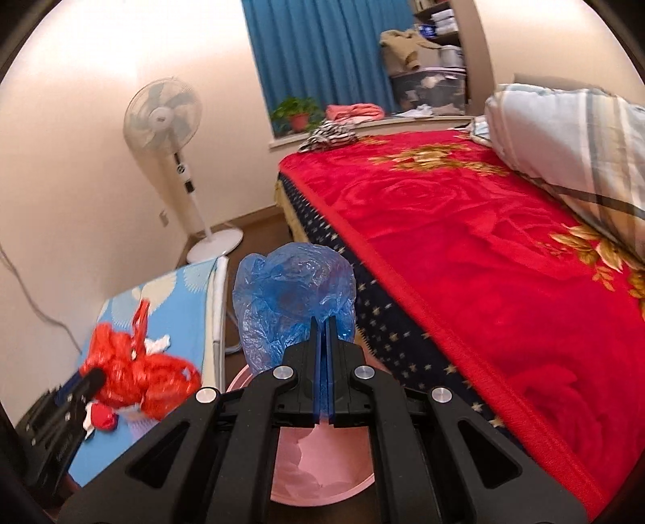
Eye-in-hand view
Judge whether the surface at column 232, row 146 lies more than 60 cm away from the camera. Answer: Yep
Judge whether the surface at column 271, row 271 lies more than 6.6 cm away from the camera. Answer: Yep
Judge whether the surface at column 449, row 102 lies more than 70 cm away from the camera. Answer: Yep
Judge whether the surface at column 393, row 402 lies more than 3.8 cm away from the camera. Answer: Yep
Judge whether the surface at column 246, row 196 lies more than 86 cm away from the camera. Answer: Yep
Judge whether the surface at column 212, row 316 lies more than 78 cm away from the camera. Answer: Nope
